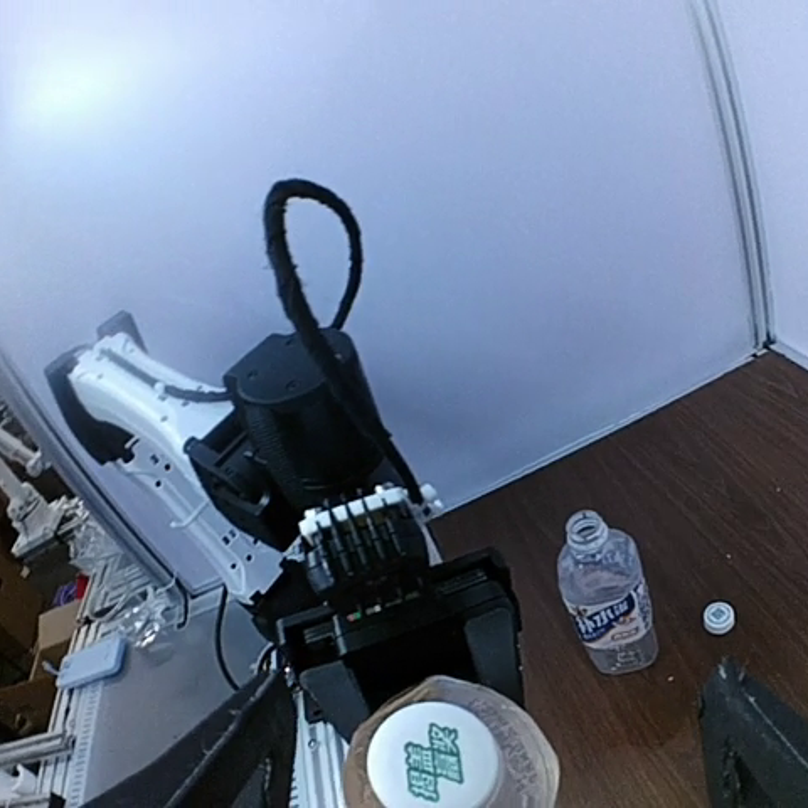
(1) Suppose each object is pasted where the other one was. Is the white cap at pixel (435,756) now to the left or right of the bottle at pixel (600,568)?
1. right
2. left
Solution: 1
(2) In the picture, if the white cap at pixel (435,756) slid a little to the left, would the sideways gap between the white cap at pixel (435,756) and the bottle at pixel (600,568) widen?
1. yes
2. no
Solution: 1
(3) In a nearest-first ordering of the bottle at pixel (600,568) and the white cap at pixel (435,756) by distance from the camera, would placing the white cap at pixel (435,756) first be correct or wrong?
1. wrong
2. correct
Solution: 2
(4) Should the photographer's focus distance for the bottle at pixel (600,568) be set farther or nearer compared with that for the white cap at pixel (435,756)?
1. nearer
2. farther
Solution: 2
